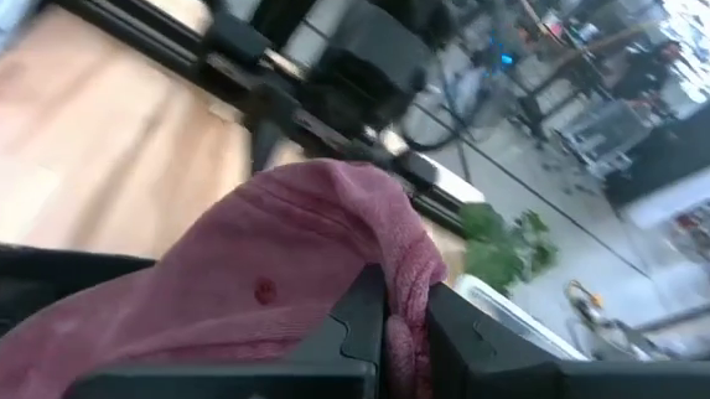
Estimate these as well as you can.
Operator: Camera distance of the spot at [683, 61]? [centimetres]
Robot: 388.8
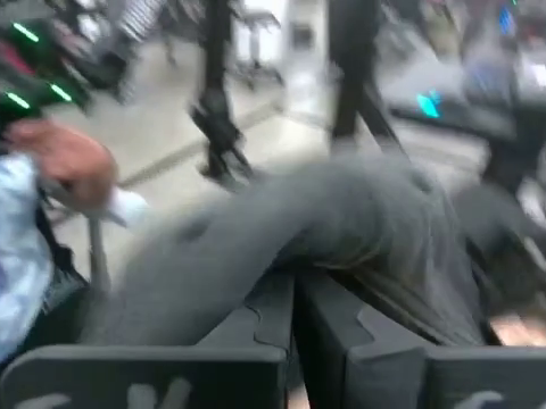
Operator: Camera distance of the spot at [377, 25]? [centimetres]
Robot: 45.4
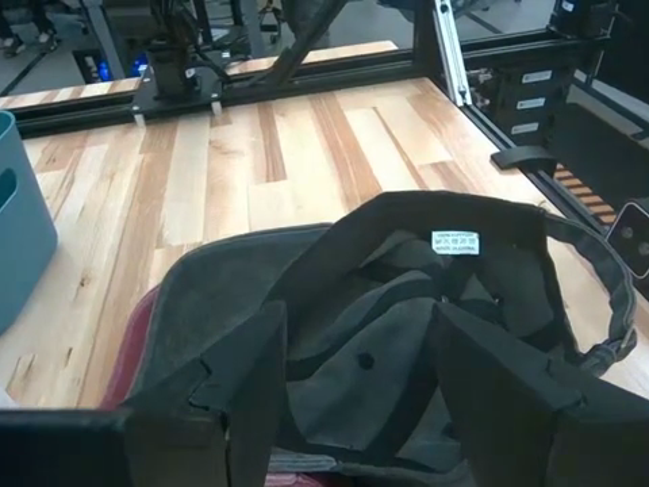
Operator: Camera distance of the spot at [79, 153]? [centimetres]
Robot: 55.9
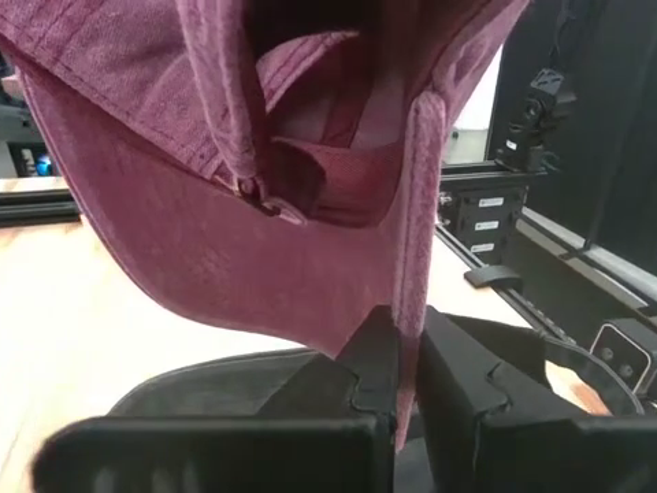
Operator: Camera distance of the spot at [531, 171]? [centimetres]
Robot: 71.5
